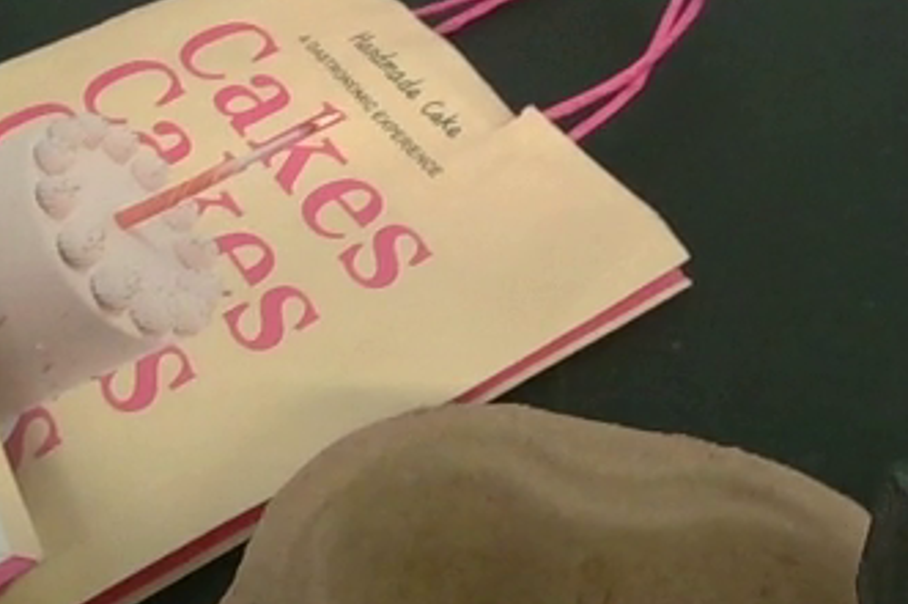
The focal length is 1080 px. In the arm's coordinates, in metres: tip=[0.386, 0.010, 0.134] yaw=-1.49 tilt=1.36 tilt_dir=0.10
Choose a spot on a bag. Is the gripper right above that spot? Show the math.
Bag: at (434, 245)
Where the gripper would land: below the image
Offset right in the image ≈ 0.004 m
Offset up in the image ≈ 0.157 m
Image right, in the arm's axes = (cos(yaw), sin(yaw)) = (cos(-1.49), sin(-1.49)) = (0.081, -0.997)
Image up, in the arm's axes = (-sin(yaw), cos(yaw)) = (0.997, 0.081)
Move = offset right × image right + offset up × image up = 0.004 × (0.081, -0.997) + 0.157 × (0.997, 0.081) = (0.157, 0.009) m
Goal = tip + move = (0.386, 0.010) + (0.157, 0.009) = (0.543, 0.019) m
Length of the move = √(0.157² + 0.009²) = 0.157 m
Lined up (within 0.02 m)? 0.157 ≥ 0.02, so no
